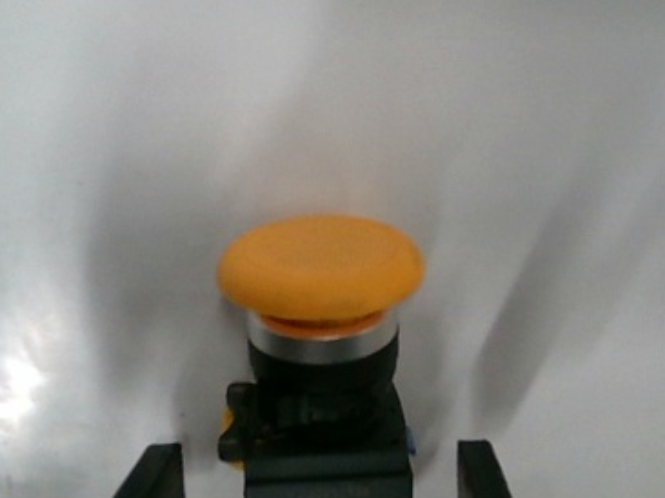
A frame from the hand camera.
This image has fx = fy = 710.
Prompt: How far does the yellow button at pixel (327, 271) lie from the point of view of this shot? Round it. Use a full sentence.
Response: Along the camera's viewing axis, the yellow button at pixel (327, 271) is 0.13 metres out.

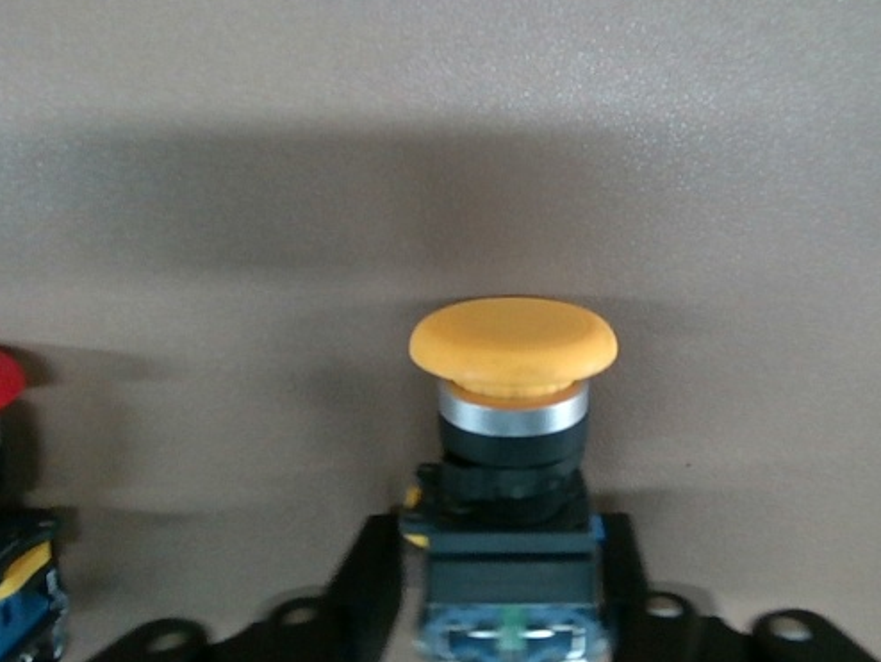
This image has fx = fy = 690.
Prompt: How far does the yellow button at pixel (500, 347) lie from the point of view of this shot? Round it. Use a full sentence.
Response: Along the camera's viewing axis, the yellow button at pixel (500, 347) is 0.13 metres out.

